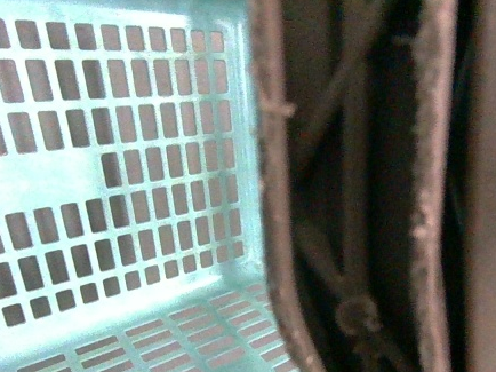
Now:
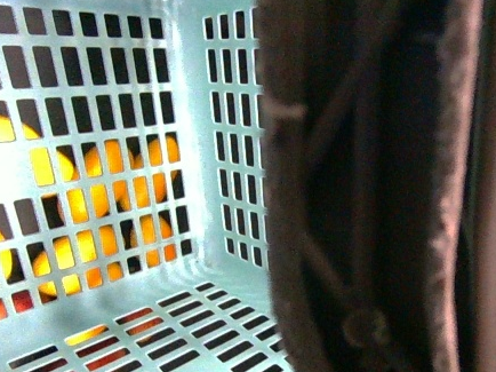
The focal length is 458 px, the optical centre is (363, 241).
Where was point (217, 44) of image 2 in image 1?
out of view
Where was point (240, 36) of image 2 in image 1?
out of view
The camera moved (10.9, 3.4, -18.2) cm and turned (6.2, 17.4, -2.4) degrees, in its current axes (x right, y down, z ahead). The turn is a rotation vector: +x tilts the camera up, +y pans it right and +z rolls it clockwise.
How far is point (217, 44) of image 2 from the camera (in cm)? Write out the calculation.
Match in image 1: out of view, so can't triangulate
Depth by eye ≈ 30.4 cm
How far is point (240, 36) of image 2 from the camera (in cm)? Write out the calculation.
Match in image 1: out of view, so can't triangulate
Depth by eye ≈ 30.3 cm
